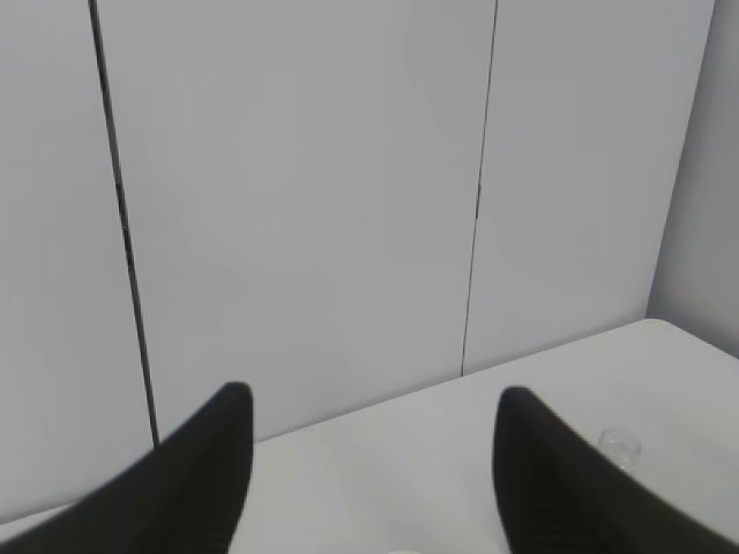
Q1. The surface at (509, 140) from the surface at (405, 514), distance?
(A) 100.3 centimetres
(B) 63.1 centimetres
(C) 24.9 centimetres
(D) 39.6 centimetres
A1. (D) 39.6 centimetres

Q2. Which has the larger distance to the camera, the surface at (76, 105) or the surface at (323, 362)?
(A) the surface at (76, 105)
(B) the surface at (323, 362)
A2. (B) the surface at (323, 362)

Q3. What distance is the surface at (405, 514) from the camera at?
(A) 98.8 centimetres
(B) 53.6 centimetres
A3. (B) 53.6 centimetres

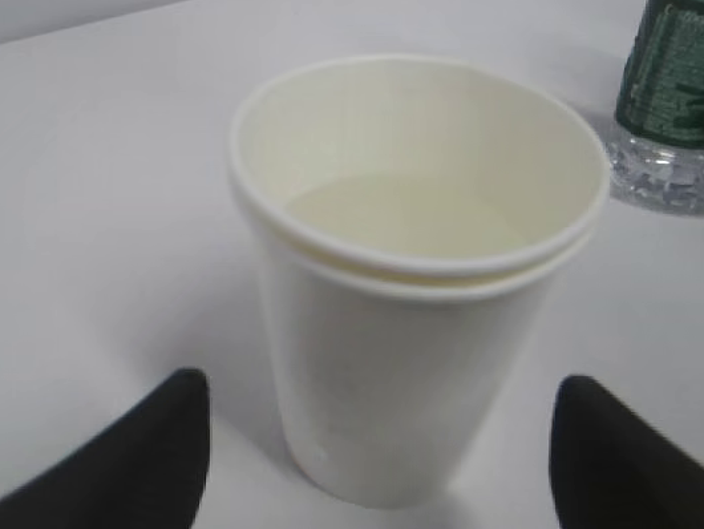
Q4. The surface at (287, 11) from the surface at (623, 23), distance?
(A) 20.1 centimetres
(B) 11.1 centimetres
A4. (A) 20.1 centimetres

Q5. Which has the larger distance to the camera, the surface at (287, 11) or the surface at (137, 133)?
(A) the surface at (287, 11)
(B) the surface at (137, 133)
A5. (A) the surface at (287, 11)

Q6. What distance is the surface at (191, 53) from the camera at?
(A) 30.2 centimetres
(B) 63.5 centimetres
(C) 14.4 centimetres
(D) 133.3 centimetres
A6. (A) 30.2 centimetres

